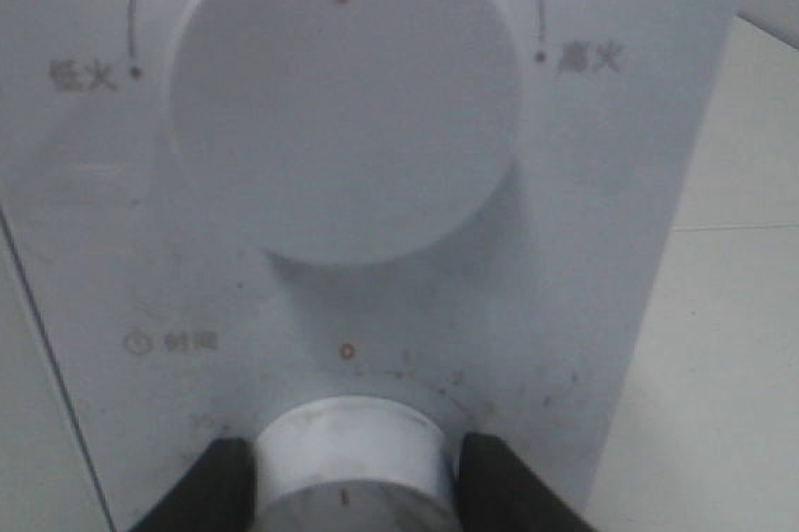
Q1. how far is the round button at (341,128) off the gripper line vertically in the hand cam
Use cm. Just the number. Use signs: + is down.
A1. -6.3

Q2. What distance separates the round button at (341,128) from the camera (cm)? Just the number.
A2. 7.2

